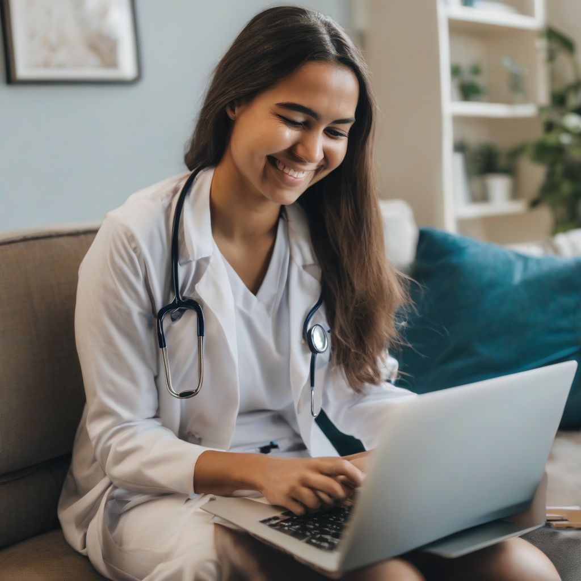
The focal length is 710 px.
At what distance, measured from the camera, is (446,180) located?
2.65 m

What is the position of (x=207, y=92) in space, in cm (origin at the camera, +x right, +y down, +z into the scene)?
(-14, -34, 123)

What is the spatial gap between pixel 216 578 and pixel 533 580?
416 mm

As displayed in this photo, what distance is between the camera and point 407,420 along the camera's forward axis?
2.30 ft

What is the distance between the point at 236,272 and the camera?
1.28 meters

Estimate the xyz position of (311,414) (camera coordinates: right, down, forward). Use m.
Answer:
(0.04, 0.22, 1.28)

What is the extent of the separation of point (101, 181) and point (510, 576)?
1632 mm

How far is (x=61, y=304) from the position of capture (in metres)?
1.30

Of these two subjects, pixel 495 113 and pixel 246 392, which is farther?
pixel 495 113

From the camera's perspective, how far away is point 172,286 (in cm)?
117

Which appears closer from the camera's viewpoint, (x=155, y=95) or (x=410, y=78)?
(x=155, y=95)

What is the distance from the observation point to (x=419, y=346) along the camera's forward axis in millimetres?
1702

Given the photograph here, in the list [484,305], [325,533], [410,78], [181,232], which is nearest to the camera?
[325,533]

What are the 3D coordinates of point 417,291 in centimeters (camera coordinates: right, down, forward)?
(32, 0, 179)

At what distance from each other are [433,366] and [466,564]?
735mm

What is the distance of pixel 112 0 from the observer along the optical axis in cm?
206

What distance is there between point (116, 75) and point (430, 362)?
4.07ft

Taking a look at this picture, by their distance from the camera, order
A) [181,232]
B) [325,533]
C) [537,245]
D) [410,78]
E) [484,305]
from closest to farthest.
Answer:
[325,533]
[181,232]
[484,305]
[537,245]
[410,78]

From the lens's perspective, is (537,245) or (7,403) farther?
(537,245)

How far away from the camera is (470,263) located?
177cm

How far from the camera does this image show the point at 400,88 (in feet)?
8.94

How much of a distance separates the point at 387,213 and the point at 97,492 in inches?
44.4

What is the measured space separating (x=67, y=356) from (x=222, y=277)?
13.4 inches
